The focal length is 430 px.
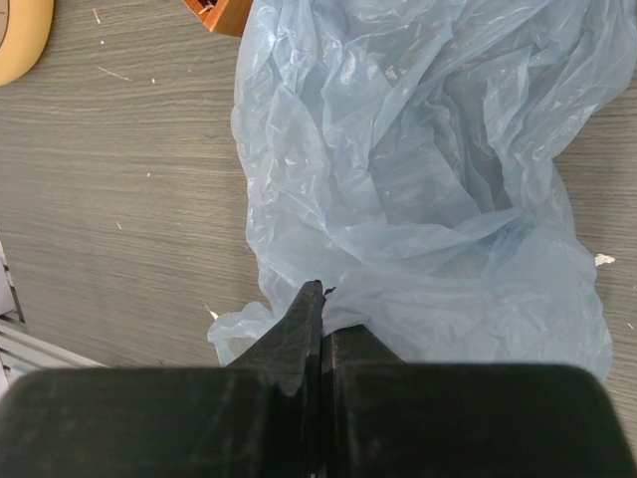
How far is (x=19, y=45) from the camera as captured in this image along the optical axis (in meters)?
0.33

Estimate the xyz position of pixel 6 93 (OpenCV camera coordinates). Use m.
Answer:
(-0.292, -0.136, 0.410)

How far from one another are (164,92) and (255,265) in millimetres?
142

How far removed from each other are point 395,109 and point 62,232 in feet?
1.29

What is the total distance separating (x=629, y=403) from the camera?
0.22 m

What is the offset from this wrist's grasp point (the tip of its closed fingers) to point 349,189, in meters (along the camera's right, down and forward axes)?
(0.011, -0.039, 0.023)

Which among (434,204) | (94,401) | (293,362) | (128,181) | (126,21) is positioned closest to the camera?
(94,401)

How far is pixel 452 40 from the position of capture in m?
0.18

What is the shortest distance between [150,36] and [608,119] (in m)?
0.29

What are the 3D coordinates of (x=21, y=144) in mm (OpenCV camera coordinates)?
(-288, -91, 425)

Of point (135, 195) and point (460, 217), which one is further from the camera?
point (135, 195)

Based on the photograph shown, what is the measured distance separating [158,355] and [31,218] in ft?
0.66

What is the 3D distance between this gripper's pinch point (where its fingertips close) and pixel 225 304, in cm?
22.1

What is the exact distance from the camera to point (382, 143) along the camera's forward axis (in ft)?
0.58

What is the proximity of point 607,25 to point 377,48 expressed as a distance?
0.09 meters

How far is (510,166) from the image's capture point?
185 mm

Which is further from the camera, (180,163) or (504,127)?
(180,163)

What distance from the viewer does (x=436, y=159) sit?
17.7cm

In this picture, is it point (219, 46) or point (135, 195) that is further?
point (135, 195)

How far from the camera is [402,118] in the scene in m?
0.18

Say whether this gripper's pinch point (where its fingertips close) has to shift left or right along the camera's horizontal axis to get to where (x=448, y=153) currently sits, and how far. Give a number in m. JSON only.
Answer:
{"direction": "right", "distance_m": 0.054}

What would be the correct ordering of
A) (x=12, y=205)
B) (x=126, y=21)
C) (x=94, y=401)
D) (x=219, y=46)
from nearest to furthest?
(x=94, y=401)
(x=219, y=46)
(x=126, y=21)
(x=12, y=205)

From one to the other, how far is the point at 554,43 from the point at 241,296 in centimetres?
26.2

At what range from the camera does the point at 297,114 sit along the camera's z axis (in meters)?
0.18

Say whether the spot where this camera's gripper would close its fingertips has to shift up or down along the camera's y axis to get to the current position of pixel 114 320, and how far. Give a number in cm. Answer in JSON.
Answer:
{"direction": "down", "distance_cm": 6.3}

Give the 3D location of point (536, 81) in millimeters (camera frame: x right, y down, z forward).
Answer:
(94, -68, 181)

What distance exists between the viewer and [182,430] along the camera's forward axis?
0.03m
